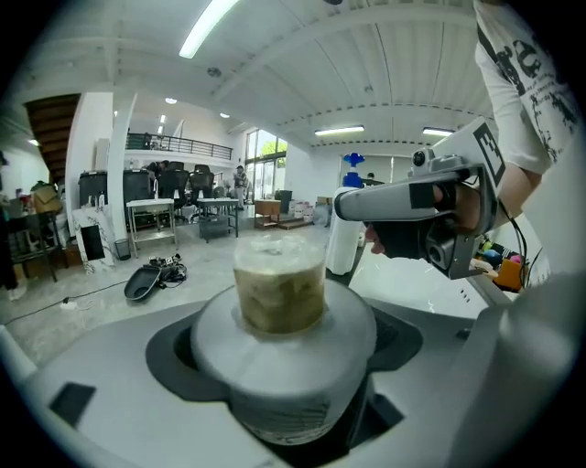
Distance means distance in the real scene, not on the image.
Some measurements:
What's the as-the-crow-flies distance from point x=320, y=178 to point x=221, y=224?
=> Approximately 418 cm
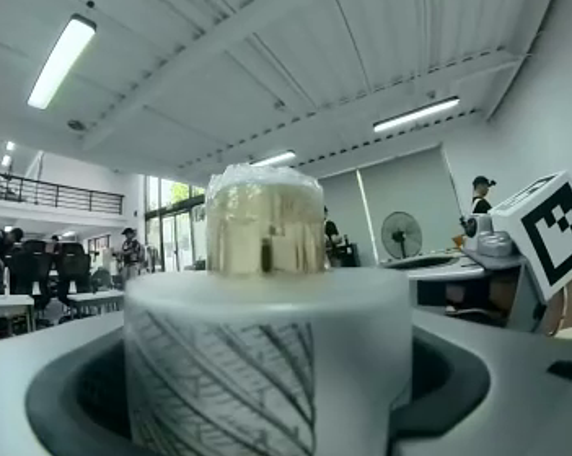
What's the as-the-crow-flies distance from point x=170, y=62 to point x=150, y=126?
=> Approximately 130 cm
